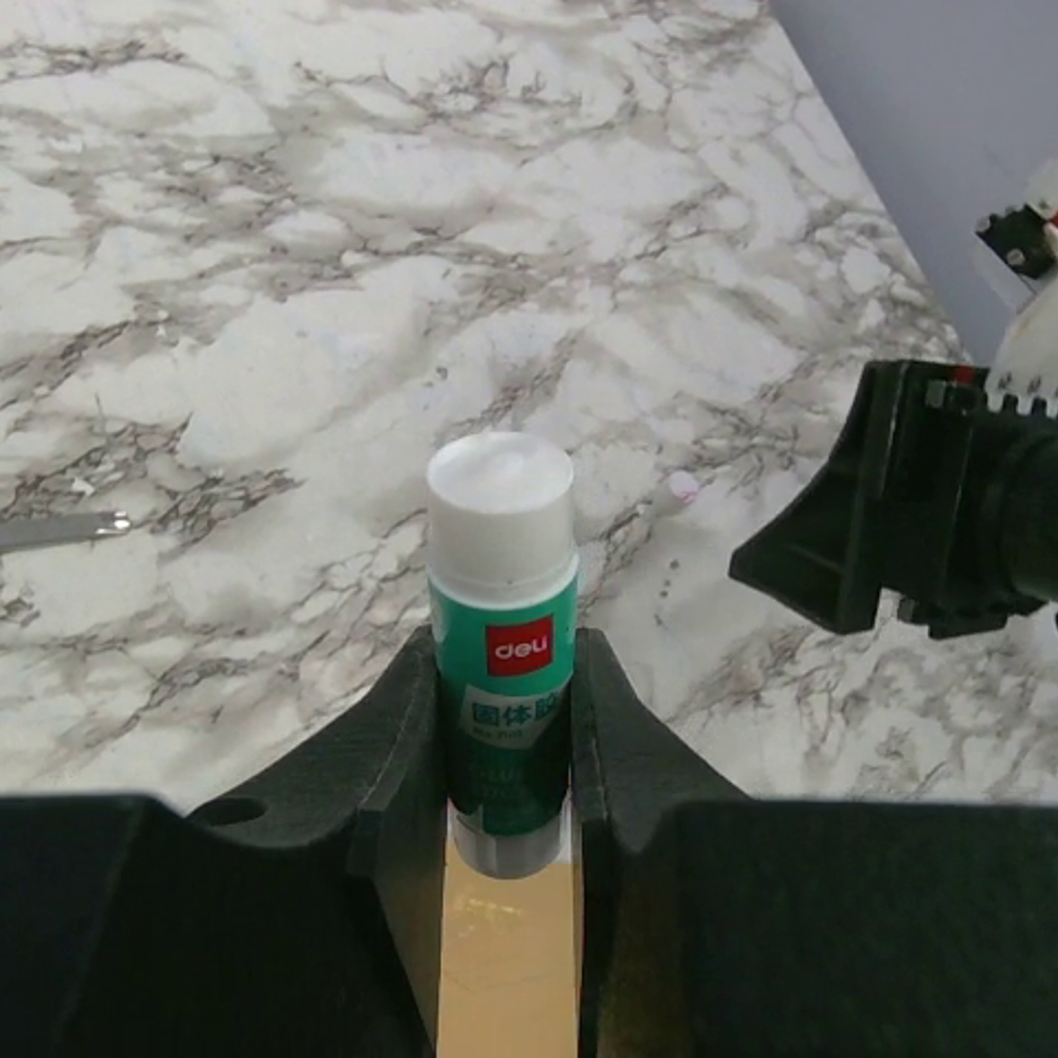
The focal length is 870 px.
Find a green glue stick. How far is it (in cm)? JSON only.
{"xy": [499, 486], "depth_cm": 9.8}
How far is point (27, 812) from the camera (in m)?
0.03
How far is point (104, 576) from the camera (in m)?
0.36
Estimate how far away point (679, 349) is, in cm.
55.2
